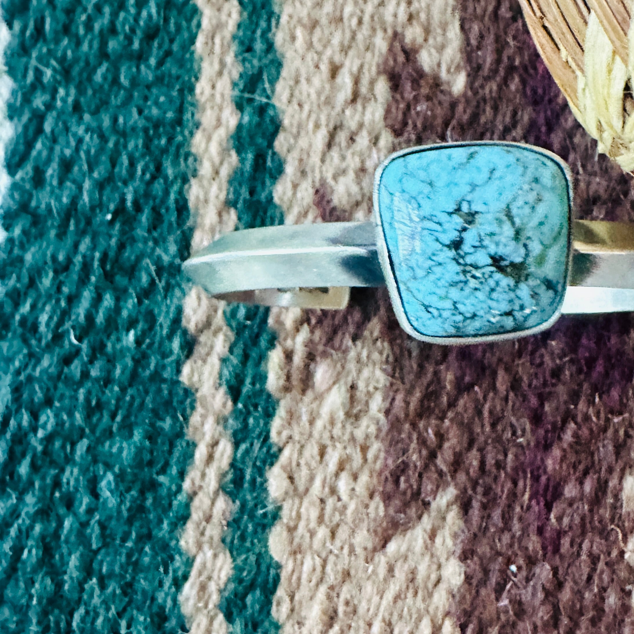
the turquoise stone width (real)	2 centimetres
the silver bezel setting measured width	2 centimetres
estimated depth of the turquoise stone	16 centimetres
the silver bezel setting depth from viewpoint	16 centimetres
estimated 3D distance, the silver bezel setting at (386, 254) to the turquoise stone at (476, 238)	1 centimetre
